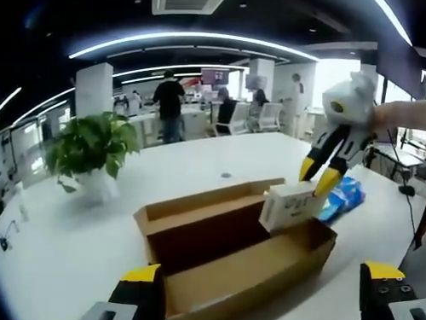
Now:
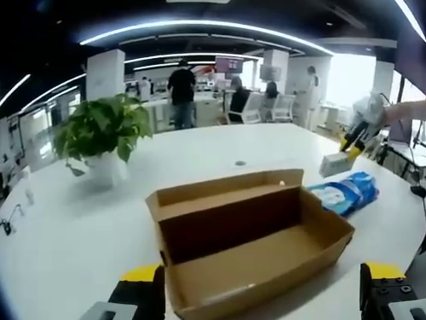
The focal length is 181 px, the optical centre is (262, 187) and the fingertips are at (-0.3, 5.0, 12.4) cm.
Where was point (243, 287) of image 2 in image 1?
[231, 294]
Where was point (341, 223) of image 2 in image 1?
[324, 229]
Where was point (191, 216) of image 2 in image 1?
[178, 229]
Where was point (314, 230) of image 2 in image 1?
[298, 238]
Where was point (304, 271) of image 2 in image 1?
[289, 279]
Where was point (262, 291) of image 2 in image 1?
[251, 297]
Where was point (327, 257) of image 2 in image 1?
[310, 263]
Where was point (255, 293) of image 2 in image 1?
[243, 299]
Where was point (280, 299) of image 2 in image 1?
[267, 306]
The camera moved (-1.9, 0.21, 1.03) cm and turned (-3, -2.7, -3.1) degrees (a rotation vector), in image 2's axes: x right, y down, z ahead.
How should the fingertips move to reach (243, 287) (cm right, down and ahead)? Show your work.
In image 1: (231, 294)
Lens distortion: too large to triangulate
Depth by eye: about 25.6 cm
Right of the camera: about -3.1 cm
Down from the camera: about 16.1 cm
From the fingertips = (right, down, depth) - fingertips = (-3.1, 16.1, 25.6) - (-0.3, 5.0, 12.4) = (-2.8, 11.1, 13.2) cm
If I closed now, would that point be between the fingertips? no
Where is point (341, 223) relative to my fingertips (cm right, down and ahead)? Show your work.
In image 1: (324, 229)
Lens distortion: too large to triangulate
Depth by eye: about 29.4 cm
Right of the camera: about 13.9 cm
Down from the camera: about 6.4 cm
From the fingertips = (right, down, depth) - fingertips = (13.9, 6.4, 29.4) - (-0.3, 5.0, 12.4) = (14.2, 1.4, 17.0) cm
If I closed now, would that point be between the fingertips? no
